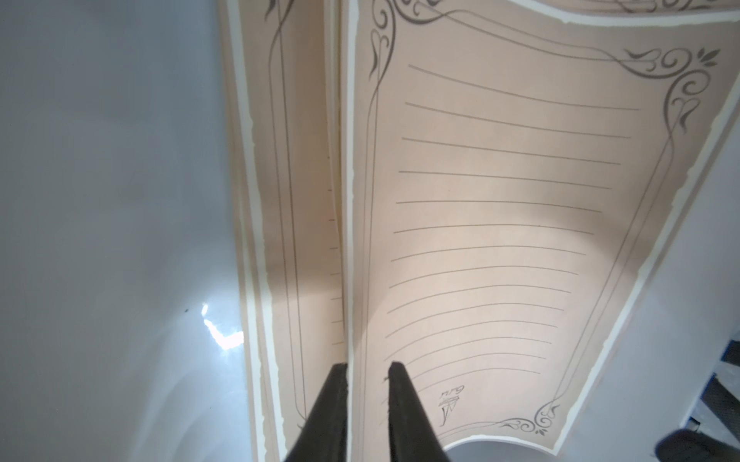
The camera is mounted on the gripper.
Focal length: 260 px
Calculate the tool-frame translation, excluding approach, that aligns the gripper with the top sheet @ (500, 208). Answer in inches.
2.5in right, 1.6in up
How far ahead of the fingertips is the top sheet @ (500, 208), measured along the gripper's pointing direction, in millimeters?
55mm
